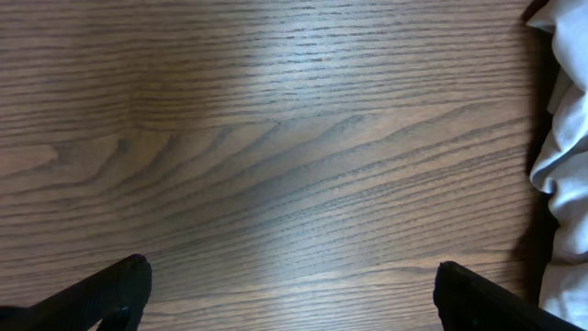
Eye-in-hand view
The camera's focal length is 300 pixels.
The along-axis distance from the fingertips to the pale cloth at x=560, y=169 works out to 0.123 metres.
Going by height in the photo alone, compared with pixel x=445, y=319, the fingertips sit higher.
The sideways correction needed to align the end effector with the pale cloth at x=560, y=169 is 0.195 metres to the right.
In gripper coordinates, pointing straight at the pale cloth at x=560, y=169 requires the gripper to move down.
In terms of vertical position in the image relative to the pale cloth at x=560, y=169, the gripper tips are further down.
